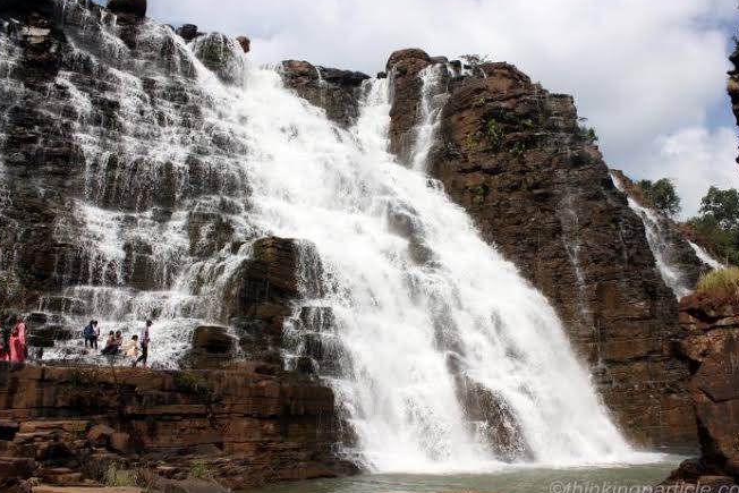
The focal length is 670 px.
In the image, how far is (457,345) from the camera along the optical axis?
25.6m

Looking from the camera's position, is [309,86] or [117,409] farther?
[309,86]

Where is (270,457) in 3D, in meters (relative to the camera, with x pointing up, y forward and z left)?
(-5.35, 16.95, 2.52)

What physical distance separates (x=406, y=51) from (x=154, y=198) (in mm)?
30036

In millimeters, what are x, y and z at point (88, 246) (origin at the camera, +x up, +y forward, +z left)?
(1, 23239, 9753)

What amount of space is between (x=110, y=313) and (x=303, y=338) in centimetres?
632

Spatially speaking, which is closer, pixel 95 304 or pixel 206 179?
pixel 95 304

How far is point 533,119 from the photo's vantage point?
129 ft

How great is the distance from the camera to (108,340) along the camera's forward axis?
18.6 m

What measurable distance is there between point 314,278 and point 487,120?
20.2 meters

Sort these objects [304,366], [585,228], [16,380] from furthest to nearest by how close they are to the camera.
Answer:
[585,228], [304,366], [16,380]

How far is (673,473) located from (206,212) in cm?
2004

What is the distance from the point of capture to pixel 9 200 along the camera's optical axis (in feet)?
77.9

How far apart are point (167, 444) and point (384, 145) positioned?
112 ft

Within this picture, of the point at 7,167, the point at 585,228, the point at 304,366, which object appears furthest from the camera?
the point at 585,228

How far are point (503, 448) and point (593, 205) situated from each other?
1673cm

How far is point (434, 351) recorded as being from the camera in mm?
24682

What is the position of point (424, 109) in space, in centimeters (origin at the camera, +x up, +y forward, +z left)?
(964, 4679, -387)

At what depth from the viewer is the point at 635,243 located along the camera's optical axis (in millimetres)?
32754

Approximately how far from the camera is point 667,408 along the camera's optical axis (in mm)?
28011

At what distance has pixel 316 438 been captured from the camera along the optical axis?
18.3m

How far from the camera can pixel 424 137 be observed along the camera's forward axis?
4436cm
